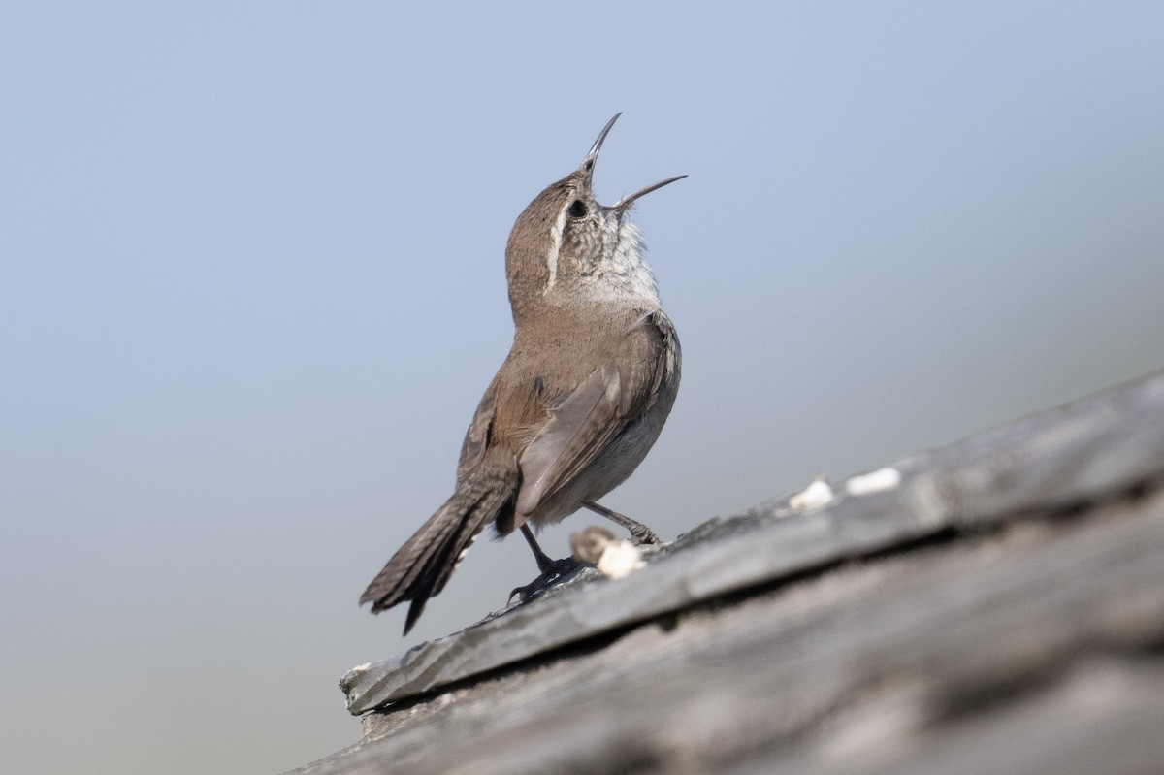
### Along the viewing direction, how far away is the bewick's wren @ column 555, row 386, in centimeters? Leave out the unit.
43.7

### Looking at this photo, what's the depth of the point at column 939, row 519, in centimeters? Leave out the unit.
24.0

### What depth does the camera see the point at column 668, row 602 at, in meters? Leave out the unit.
0.266

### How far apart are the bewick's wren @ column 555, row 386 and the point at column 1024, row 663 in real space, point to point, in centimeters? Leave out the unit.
22.5

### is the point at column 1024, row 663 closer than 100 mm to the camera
no

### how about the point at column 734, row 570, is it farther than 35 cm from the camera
no

